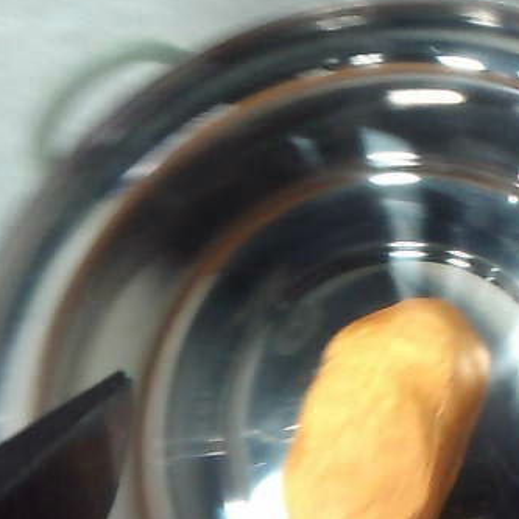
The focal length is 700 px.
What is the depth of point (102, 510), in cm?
11.0
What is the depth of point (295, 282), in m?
0.278
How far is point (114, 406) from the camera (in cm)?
11.3
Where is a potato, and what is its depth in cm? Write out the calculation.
Location: (395, 396)
Opposite edges: (302, 414), (460, 466)
Size in the image = √((460 - 302)² + (466 - 414)²) = 166 px
Actual size ≈ 4.9 cm
Depth = focal length · actual size / size in the image = 700 · 4.9 / 166 = 20.7 cm
